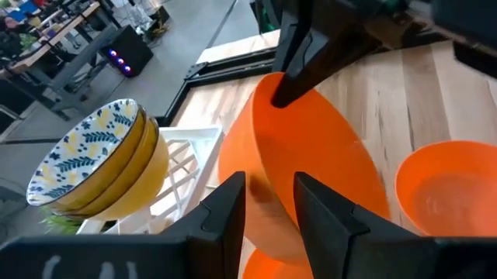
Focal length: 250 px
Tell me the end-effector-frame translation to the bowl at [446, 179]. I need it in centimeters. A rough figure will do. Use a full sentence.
In the end effector's own frame, reaching the bowl at [446, 179] takes a move of 22 centimeters to the right, 9 centimeters down and 16 centimeters forward.
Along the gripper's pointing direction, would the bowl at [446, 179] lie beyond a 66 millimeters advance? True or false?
true
